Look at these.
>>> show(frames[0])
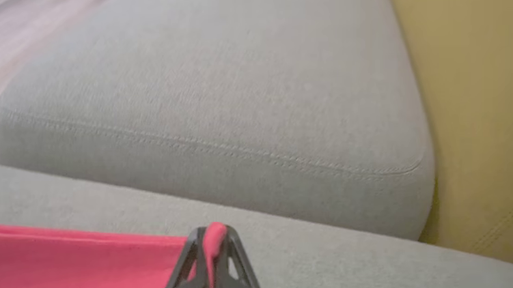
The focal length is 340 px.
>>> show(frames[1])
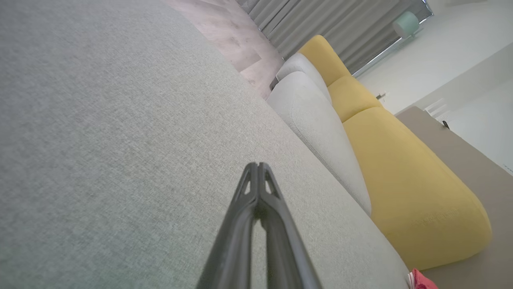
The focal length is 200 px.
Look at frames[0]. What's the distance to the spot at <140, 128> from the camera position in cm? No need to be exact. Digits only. 36
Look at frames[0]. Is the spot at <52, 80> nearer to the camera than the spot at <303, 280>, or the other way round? spot at <303, 280>
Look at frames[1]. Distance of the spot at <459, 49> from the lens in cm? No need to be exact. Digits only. 170
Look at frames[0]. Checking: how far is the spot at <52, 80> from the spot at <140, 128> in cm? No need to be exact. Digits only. 14
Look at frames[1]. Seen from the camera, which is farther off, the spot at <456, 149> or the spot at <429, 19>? spot at <429, 19>
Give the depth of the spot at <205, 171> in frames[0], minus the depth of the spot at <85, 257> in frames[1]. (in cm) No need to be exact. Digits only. 26
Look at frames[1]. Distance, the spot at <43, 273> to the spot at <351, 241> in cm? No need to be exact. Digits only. 36
